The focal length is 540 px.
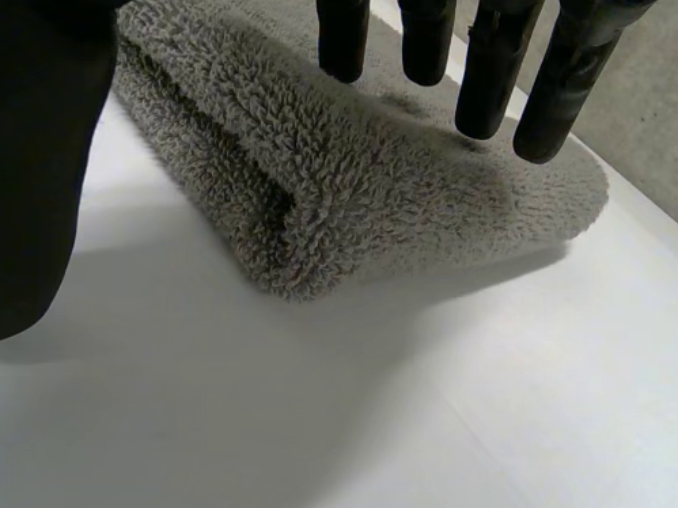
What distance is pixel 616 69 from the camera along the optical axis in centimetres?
59.7

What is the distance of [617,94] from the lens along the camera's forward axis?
59.9cm

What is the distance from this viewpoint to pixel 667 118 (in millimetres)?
573

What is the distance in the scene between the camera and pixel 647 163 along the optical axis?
58.9 centimetres

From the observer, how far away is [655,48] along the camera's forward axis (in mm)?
571

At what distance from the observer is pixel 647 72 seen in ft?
1.898
